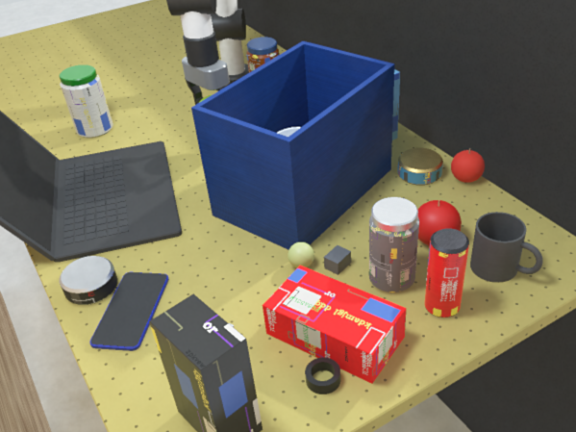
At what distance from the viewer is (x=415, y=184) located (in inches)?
46.73

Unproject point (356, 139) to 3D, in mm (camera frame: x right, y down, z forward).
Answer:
(117, -131, 1084)

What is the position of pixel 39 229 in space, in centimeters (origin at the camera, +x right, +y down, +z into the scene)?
(-42.4, 2.4, 110.0)

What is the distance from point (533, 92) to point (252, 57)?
59.5cm

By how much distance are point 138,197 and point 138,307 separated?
29.0 cm

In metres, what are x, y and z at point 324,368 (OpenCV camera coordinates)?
(0.050, 0.209, 0.861)

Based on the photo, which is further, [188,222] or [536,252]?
[188,222]

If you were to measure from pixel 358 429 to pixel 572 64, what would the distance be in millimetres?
686

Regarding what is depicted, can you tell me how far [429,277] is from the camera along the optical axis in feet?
2.93

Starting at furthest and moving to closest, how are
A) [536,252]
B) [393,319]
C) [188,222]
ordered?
[188,222], [536,252], [393,319]

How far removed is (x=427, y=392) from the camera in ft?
2.75

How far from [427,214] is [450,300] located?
0.17 metres

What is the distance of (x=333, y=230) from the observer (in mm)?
1105

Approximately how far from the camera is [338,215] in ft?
3.69

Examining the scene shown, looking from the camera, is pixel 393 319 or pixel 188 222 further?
pixel 188 222

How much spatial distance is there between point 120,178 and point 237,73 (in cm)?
44.1

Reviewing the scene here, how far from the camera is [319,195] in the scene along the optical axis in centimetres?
104.9

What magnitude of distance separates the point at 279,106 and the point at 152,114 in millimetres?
416

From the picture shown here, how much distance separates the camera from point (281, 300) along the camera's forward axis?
35.14 inches

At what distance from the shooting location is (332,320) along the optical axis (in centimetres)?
85.4

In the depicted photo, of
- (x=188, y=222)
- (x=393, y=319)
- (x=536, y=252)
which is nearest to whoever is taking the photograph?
(x=393, y=319)

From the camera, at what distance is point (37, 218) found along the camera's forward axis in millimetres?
1117
